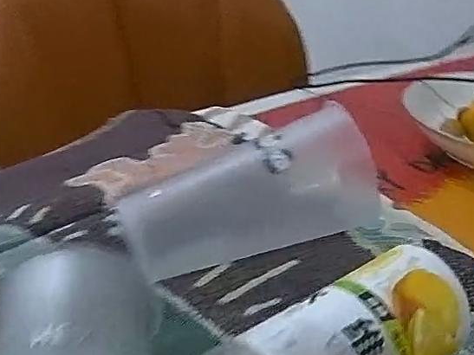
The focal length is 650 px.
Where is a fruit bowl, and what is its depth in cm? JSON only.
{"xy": [431, 100], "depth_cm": 57.4}
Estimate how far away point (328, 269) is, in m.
0.393
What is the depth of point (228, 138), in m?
0.542
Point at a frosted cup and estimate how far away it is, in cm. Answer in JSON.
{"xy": [291, 186], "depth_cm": 37.4}
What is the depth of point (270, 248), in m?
0.403
